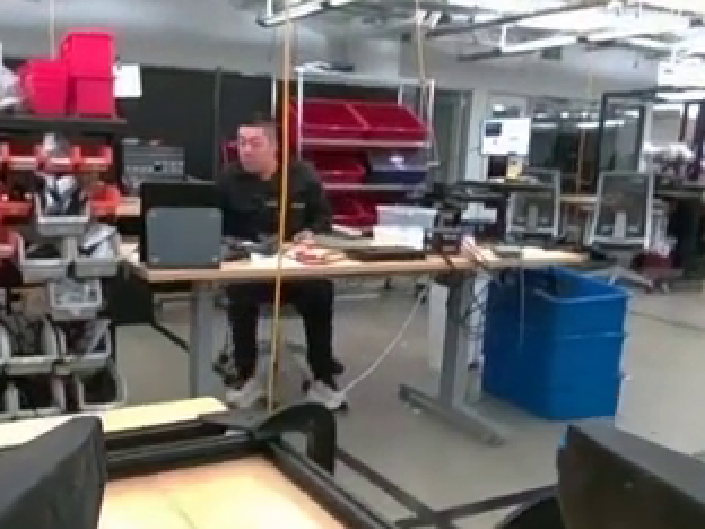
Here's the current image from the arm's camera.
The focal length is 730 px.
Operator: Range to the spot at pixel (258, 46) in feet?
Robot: 16.7
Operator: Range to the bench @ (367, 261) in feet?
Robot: 8.6
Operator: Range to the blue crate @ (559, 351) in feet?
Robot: 10.2
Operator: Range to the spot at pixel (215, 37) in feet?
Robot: 16.4
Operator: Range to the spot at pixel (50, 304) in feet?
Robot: 6.9
